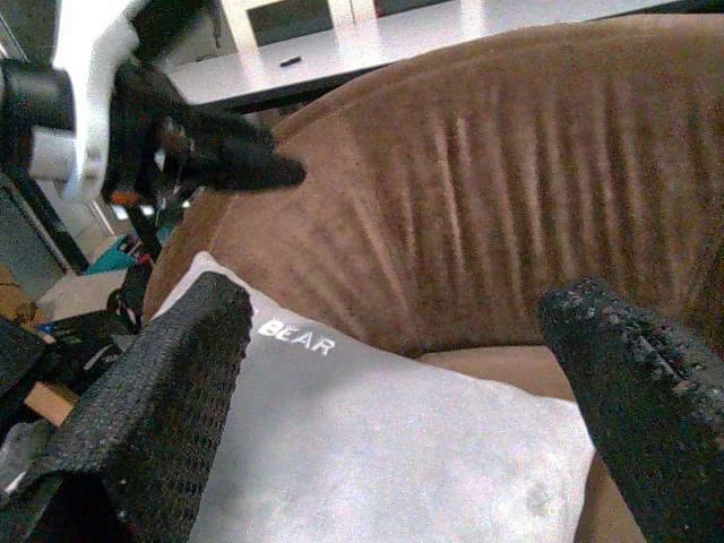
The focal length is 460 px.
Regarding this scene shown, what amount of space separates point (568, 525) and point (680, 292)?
1.113 ft

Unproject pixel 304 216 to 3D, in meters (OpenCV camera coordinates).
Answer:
(-0.064, -0.064, 0.558)

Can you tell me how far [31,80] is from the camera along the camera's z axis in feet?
0.629

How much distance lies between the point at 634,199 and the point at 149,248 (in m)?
0.907

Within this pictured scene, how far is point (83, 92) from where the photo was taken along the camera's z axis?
0.650ft

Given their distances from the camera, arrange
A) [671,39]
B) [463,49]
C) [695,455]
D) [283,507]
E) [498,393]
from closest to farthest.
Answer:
[695,455], [283,507], [498,393], [671,39], [463,49]

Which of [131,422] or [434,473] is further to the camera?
[434,473]

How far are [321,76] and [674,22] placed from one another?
1.486ft

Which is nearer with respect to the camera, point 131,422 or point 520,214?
point 131,422

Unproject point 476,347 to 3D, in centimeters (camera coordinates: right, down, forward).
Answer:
(16.9, 11.1, 65.1)

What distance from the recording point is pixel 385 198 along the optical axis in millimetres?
583

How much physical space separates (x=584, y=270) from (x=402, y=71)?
1.116 ft

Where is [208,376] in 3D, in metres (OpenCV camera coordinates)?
(-0.026, 0.019, 0.081)

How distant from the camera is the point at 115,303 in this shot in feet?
3.777

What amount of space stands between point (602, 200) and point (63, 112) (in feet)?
1.709

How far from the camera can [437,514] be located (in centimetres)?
28.5

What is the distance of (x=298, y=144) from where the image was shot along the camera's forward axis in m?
0.579

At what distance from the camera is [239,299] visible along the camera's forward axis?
0.319 feet

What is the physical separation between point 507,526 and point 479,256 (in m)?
0.350

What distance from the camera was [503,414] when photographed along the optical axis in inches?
13.93

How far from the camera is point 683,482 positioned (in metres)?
0.063

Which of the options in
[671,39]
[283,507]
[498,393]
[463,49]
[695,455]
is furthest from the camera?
[463,49]

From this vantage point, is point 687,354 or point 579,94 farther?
point 579,94
